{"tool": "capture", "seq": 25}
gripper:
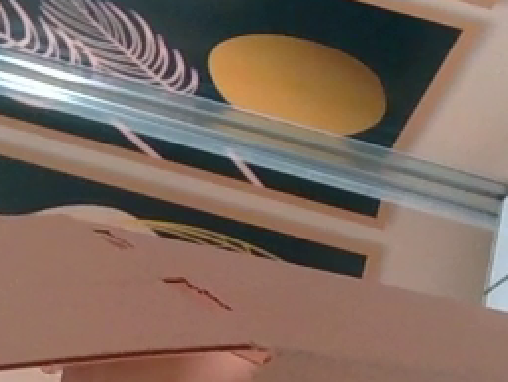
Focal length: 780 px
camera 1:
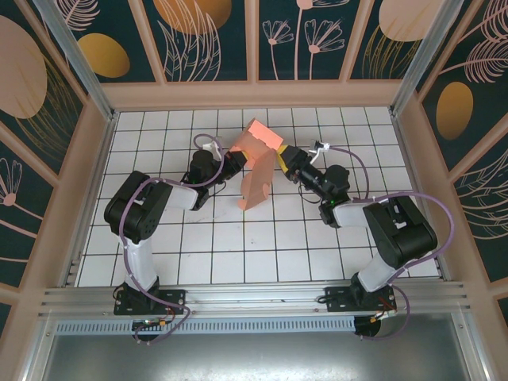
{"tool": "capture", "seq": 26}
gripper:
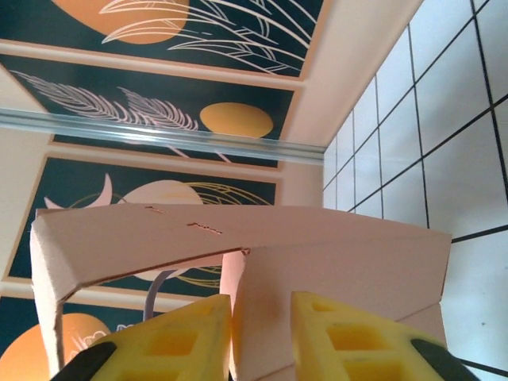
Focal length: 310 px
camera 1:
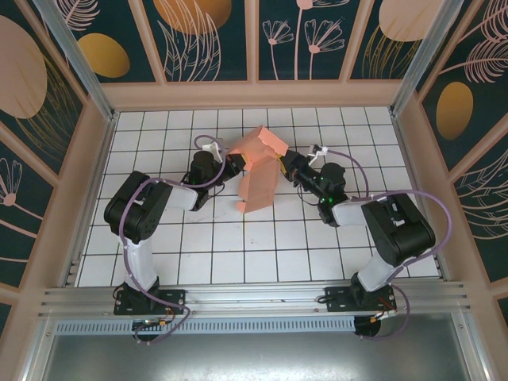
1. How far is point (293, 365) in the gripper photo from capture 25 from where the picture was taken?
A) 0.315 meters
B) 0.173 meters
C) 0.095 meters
C)
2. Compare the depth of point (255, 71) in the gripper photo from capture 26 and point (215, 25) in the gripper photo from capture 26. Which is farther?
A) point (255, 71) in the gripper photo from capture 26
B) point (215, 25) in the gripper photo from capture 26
A)
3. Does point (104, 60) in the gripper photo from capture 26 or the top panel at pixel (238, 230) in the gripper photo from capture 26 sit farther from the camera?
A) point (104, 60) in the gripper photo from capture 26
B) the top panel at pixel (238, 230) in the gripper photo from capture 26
A)
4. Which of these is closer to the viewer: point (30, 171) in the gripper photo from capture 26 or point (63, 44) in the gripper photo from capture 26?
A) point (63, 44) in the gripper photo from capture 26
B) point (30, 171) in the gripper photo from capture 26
A)
